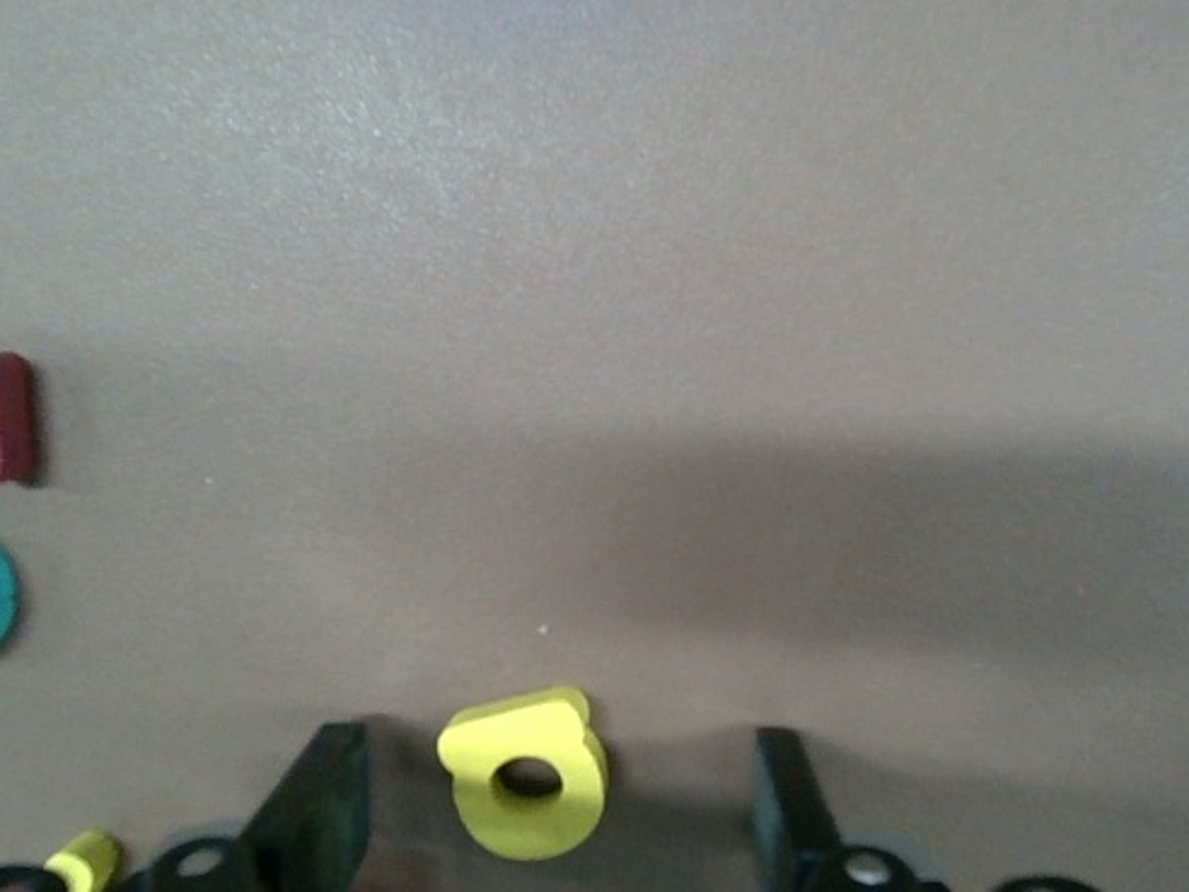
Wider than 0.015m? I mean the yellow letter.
yes
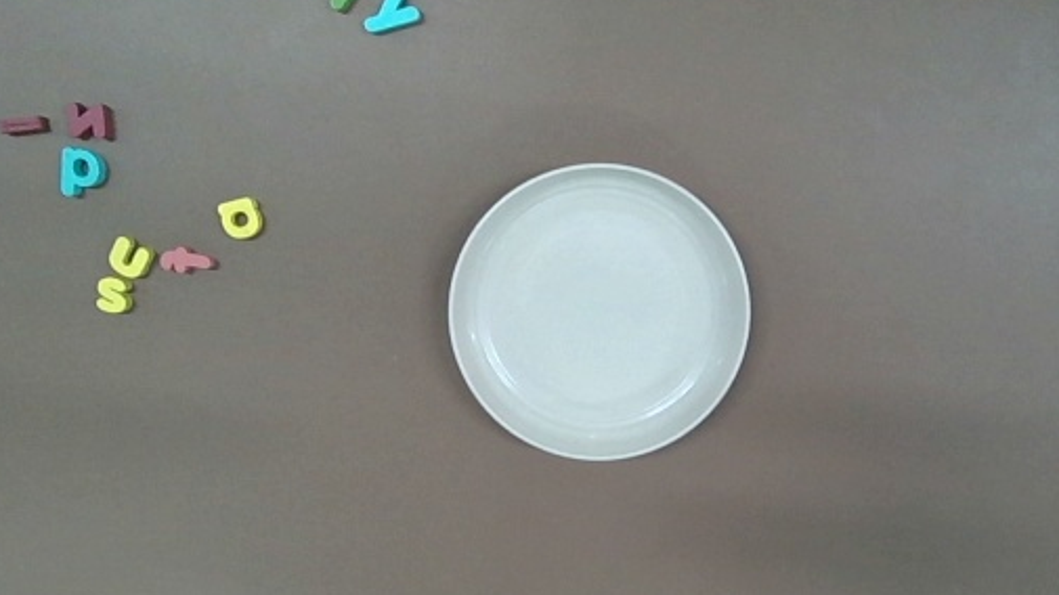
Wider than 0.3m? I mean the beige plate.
no
